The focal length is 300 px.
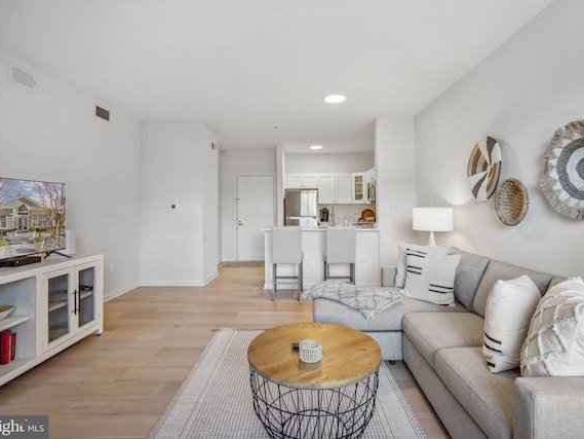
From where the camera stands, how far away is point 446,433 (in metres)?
1.50

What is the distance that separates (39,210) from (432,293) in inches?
126

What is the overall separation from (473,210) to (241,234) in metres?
4.97

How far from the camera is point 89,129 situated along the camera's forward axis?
3592 millimetres

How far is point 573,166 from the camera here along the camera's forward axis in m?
1.68

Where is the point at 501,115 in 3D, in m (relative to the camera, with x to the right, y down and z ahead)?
(1.72, -0.85, 2.34)

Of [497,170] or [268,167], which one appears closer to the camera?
[497,170]

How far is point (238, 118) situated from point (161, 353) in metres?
3.21

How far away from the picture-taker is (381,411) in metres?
1.67

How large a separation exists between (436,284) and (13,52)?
404 cm

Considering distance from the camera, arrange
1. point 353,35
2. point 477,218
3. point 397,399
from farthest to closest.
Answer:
point 477,218, point 353,35, point 397,399

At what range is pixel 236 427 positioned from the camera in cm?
160

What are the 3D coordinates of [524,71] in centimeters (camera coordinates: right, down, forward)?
(170, -108, 208)

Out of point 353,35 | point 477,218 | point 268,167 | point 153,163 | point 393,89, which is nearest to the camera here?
point 353,35

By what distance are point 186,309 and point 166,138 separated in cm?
263

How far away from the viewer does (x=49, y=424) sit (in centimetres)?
168

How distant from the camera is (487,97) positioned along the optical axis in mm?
2536

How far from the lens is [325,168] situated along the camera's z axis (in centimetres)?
679

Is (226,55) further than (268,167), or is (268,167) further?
(268,167)

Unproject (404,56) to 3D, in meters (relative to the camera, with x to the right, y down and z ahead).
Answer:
(1.00, -1.44, 2.56)

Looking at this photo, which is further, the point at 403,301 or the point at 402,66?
the point at 402,66

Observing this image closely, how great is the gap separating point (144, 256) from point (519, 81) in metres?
4.95

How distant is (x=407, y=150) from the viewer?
14.1 ft
